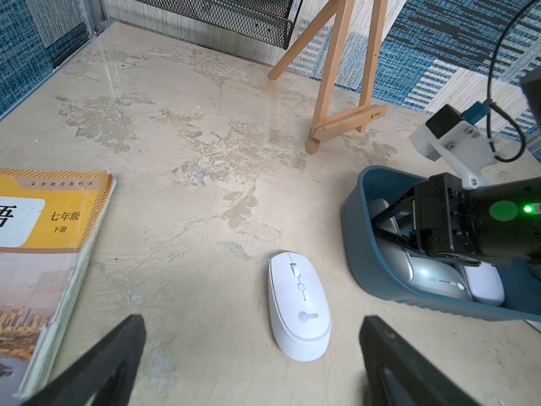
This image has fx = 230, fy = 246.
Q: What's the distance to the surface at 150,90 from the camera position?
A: 36.2cm
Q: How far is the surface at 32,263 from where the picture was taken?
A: 18.4cm
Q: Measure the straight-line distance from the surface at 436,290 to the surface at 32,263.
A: 41.5cm
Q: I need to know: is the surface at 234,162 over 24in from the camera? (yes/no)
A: no
